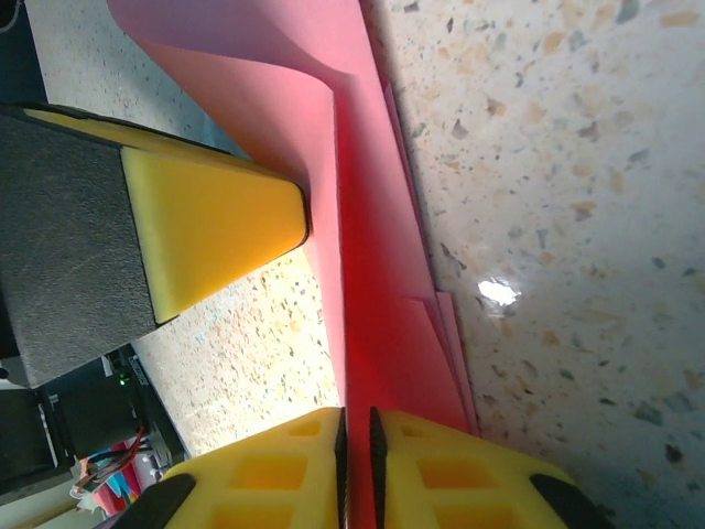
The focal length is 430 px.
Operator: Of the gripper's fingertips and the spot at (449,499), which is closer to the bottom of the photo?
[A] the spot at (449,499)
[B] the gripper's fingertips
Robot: [A] the spot at (449,499)
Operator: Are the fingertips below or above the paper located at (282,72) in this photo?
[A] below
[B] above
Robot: [A] below
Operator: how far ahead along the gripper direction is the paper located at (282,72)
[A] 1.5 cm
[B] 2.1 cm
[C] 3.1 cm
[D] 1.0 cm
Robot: [C] 3.1 cm
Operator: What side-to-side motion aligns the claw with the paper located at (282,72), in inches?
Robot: left by 0.7 in
